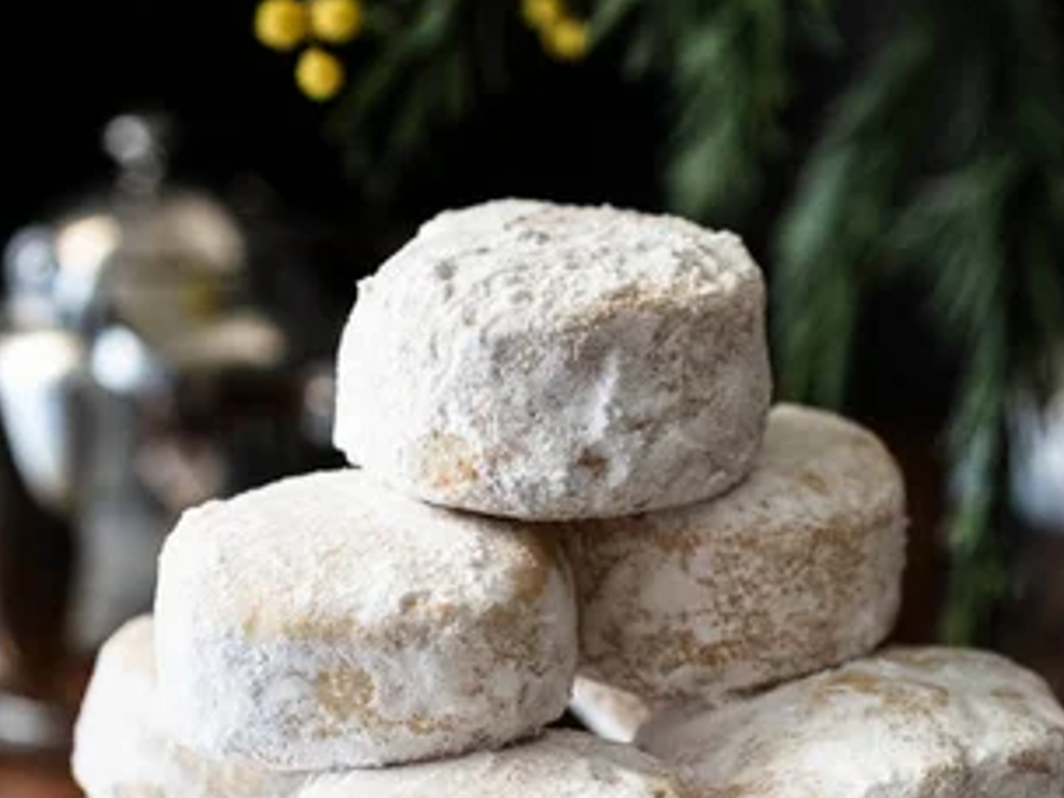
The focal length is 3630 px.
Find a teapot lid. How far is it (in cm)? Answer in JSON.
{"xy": [131, 246], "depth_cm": 72.3}
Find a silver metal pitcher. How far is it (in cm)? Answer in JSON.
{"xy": [103, 418], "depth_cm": 70.3}
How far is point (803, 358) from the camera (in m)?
0.64
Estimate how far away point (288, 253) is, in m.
0.74
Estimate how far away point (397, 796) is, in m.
0.45
